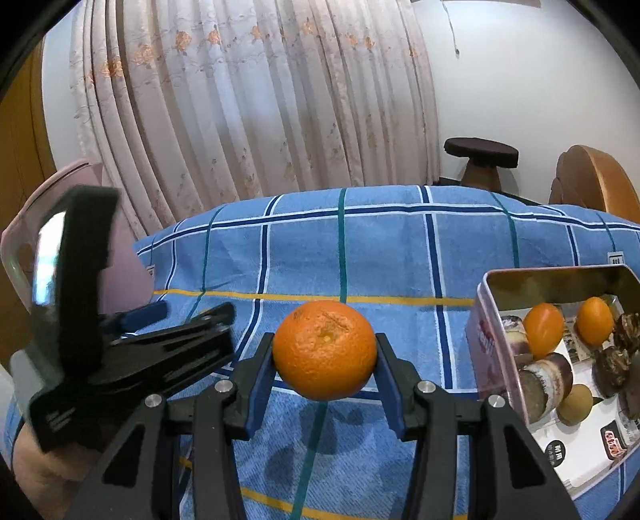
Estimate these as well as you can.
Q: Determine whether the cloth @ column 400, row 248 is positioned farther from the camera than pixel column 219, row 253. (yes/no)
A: No.
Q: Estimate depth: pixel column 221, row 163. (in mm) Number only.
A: 812
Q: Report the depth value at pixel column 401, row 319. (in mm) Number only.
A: 180
